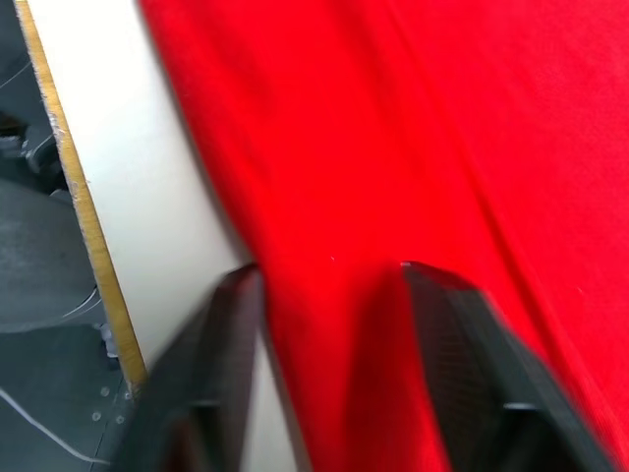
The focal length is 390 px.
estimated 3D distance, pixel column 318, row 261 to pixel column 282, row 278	1.2 centimeters
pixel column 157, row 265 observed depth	10.9 centimeters
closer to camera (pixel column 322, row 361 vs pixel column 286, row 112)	pixel column 322, row 361
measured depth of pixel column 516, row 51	14.0 centimeters
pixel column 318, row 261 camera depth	10.2 centimeters
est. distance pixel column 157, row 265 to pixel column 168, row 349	4.7 centimeters
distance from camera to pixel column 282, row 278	9.5 centimeters
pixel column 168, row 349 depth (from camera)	6.7 centimeters
